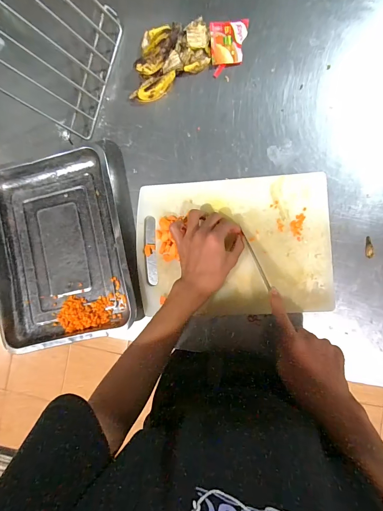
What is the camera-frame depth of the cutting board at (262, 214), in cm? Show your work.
Opposite edges: (135, 244), (331, 244)
True size across the view ≈ 34.6 cm
Size in the image = 331 - 135 = 196 px
Focal length ≈ 290 px
Depth = focal length × true size / size in the image = 290 × 34.6 / 196 = 51.2 cm
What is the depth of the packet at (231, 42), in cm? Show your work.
Opposite edges: (228, 21), (228, 65)
True size across the view ≈ 8.2 cm
Size in the image = 65 - 21 = 44 px
Depth = focal length × true size / size in the image = 290 × 8.2 / 44 = 54.0 cm
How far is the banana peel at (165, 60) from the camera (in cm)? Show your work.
Opposite edges: (156, 27), (156, 101)
True size across the view ≈ 13.7 cm
Size in the image = 101 - 27 = 74 px
Depth = focal length × true size / size in the image = 290 × 13.7 / 74 = 53.7 cm
